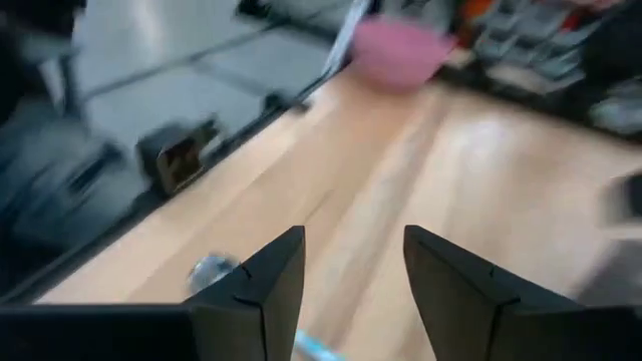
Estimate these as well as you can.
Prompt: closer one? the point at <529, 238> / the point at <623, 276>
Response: point at <623, 276>

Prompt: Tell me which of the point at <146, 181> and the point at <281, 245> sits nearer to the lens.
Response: point at <281, 245>

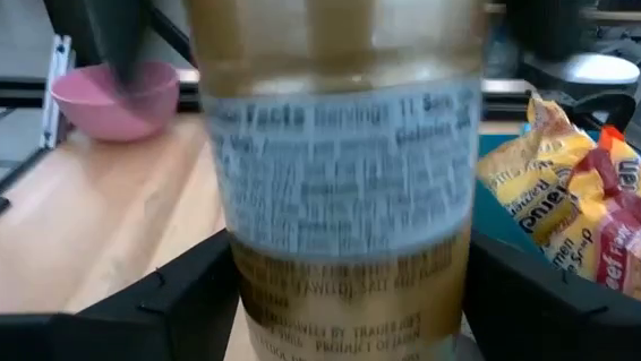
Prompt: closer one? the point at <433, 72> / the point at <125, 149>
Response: point at <433, 72>

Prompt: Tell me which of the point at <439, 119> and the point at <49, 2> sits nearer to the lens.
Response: point at <439, 119>

